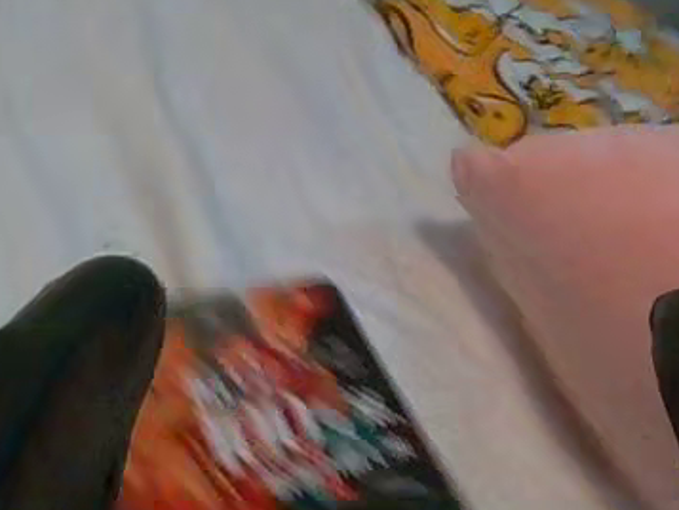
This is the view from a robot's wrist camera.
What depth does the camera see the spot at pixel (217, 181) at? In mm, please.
427 millimeters

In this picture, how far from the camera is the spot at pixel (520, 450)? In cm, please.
36.1 centimeters

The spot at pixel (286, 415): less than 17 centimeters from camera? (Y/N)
N

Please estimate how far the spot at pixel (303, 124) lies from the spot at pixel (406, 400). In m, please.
0.233 meters

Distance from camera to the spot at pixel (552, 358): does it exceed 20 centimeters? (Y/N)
Y

